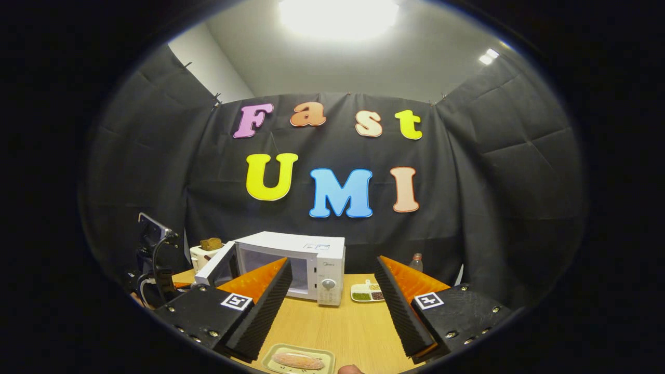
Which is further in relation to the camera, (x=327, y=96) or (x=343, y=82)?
(x=343, y=82)

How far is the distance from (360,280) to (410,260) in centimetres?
37.5

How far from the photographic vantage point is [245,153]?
0.973m

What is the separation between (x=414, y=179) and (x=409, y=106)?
0.698 meters

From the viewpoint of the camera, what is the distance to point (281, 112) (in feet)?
3.462

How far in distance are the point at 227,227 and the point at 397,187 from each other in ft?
3.560

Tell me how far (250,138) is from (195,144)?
0.548 metres

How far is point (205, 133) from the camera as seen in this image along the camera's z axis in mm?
1019

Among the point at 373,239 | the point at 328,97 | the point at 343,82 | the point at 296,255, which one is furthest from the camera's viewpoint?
the point at 343,82

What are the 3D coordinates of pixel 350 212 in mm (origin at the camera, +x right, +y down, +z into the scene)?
(94, 137, 915)

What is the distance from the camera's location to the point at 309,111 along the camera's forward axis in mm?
1047

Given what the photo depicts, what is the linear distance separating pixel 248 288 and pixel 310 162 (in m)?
0.928

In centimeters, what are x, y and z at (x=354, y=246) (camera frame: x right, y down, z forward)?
(11.5, 35.6, 87.8)

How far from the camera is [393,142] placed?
100.3 centimetres

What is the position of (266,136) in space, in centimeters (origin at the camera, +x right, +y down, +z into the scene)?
(-45.7, -41.8, 100.7)

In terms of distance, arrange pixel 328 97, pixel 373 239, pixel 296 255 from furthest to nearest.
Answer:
pixel 328 97 → pixel 373 239 → pixel 296 255

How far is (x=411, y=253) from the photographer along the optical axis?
0.837 m

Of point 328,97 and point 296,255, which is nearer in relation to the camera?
point 296,255

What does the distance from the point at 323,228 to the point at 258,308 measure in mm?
850

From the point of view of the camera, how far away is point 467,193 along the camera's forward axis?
2.395 feet

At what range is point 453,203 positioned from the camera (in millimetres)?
823

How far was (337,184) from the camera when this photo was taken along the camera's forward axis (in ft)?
3.095

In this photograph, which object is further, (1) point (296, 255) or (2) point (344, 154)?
(2) point (344, 154)
